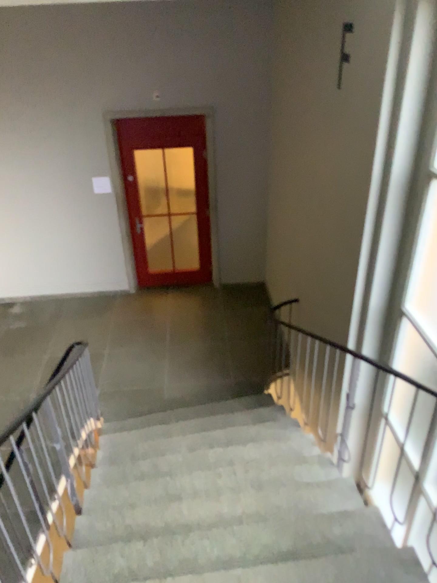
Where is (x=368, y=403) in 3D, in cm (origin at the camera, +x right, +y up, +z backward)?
(106, -82, -333)

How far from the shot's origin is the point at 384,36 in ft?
8.02

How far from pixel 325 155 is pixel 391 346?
152cm

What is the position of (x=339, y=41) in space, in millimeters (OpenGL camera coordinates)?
(812, 1629, -3176)

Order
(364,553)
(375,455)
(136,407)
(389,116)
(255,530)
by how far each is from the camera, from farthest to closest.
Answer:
(136,407) → (375,455) → (389,116) → (255,530) → (364,553)

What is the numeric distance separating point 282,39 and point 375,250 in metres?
2.99

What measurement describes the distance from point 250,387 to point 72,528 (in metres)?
2.56

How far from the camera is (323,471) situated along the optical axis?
2971mm

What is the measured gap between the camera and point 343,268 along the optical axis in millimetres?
3461

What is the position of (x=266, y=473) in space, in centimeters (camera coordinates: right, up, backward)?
(31, -119, -299)

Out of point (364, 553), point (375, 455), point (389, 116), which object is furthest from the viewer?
point (375, 455)

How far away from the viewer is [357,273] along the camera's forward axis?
307cm

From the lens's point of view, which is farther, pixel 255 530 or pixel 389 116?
pixel 389 116

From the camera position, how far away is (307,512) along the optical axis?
8.33ft

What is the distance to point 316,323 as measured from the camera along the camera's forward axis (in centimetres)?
414

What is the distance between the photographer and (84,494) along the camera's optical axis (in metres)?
2.96

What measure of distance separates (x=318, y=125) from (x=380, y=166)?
1192 millimetres

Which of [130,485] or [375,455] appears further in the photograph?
[375,455]

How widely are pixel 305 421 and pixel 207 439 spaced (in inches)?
33.9

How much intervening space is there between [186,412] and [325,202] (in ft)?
7.30

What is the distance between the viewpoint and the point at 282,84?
4.93 metres

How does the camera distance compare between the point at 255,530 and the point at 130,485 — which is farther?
the point at 130,485

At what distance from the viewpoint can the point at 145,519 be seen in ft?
8.52
